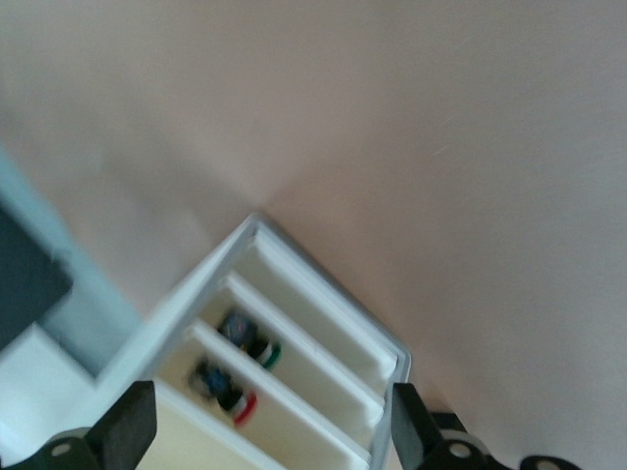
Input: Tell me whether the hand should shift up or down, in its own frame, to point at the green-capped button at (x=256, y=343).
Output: down
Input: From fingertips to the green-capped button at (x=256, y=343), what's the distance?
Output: 314mm
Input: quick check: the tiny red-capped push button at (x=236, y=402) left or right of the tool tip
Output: left
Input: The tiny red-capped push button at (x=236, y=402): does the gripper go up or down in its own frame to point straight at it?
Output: down
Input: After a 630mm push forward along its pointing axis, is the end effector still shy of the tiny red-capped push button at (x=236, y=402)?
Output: no
